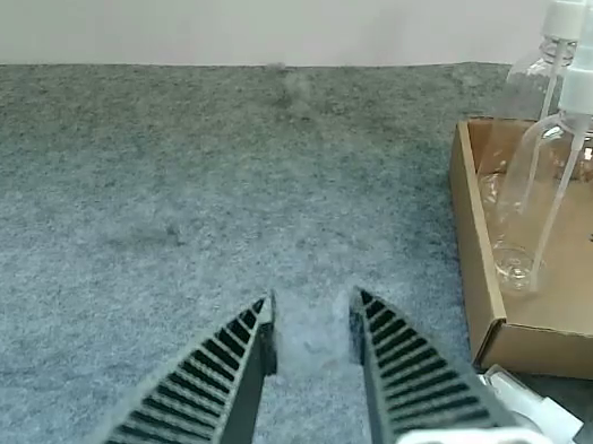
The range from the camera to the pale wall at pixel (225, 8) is 419 millimeters.
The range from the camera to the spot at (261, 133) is 378 millimeters.
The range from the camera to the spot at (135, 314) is 269 millimeters.
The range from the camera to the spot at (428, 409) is 89 millimeters.
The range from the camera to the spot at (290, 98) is 410 millimeters.
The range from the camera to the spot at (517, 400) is 217 millimeters.
